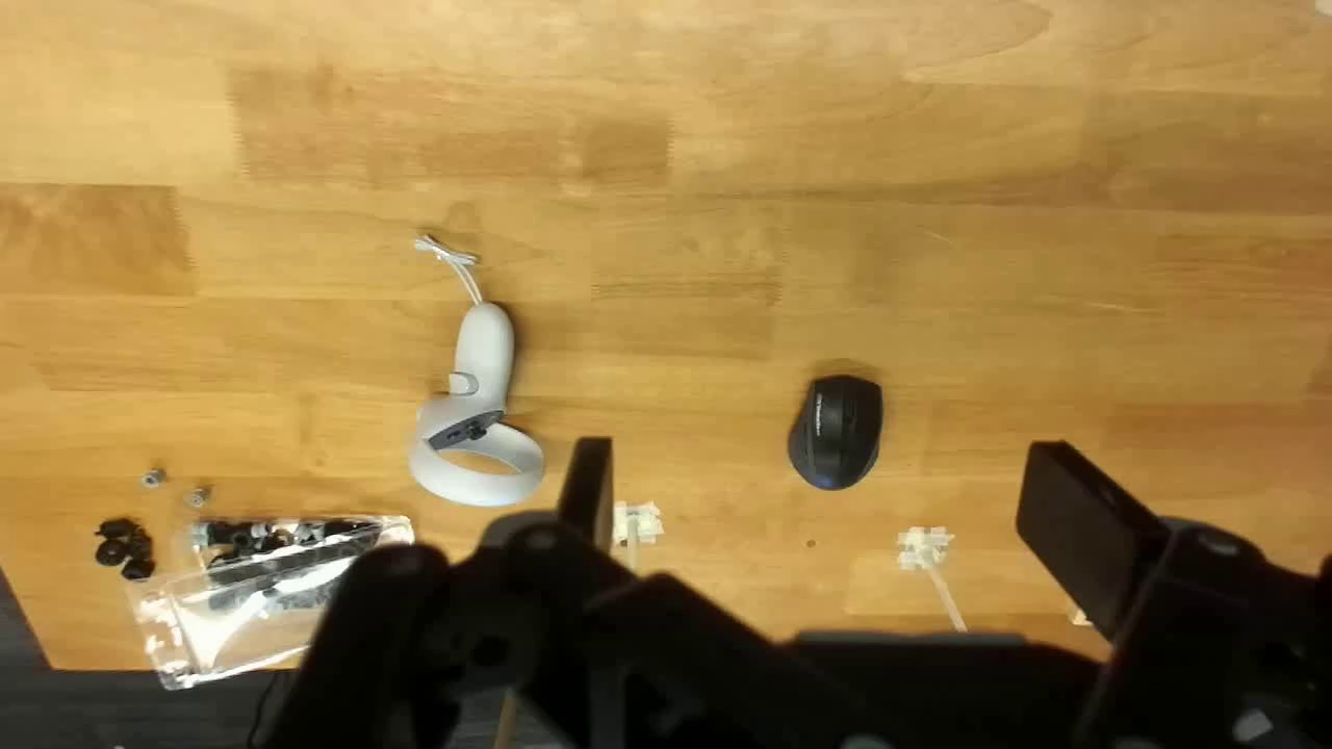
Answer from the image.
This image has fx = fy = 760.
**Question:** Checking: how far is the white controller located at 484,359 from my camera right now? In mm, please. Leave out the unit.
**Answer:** 536

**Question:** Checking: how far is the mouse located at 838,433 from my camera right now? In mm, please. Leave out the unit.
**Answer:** 569

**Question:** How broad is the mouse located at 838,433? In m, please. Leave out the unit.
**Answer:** 0.067

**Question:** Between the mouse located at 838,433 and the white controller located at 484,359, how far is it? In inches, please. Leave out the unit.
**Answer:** 10.4

